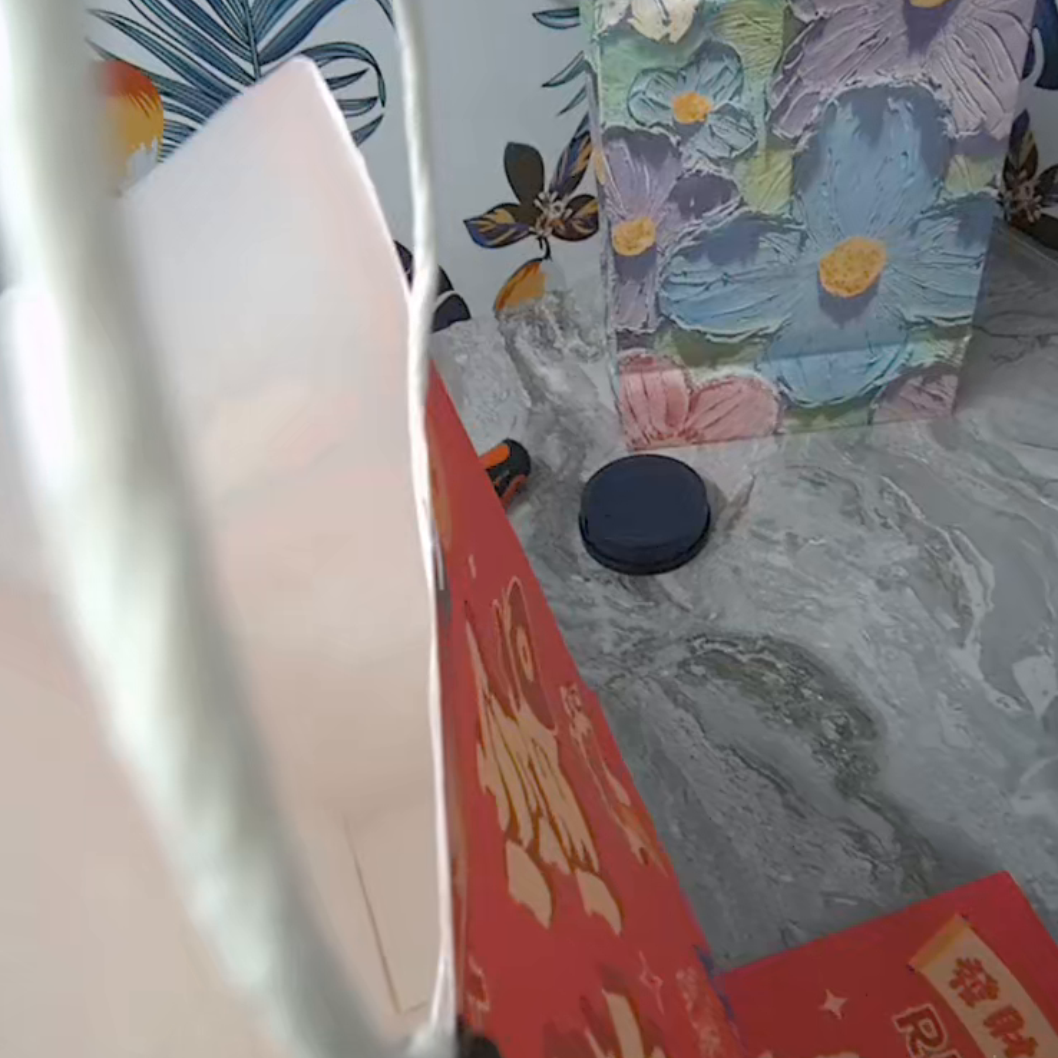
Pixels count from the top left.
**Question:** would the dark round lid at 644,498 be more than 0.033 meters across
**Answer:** Yep.

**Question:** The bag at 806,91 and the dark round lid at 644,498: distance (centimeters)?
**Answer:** Approx. 22.7 centimeters.

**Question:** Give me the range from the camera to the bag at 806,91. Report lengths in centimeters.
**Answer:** Approx. 49.9 centimeters.

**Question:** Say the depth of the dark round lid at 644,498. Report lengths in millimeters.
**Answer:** Approx. 603 millimeters.

